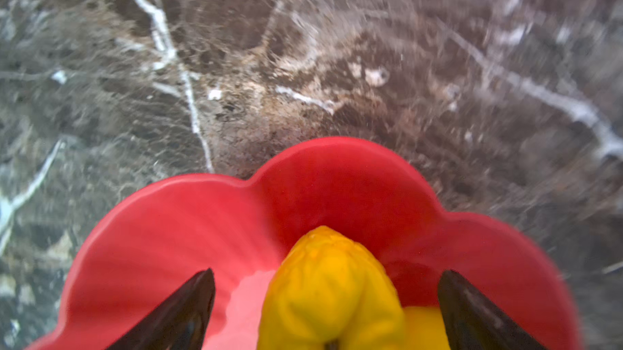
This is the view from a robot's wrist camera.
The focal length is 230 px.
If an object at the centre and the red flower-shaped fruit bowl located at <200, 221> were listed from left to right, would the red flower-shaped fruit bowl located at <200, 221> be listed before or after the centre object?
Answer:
before
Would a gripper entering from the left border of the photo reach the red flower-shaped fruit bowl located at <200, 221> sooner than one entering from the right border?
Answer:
yes
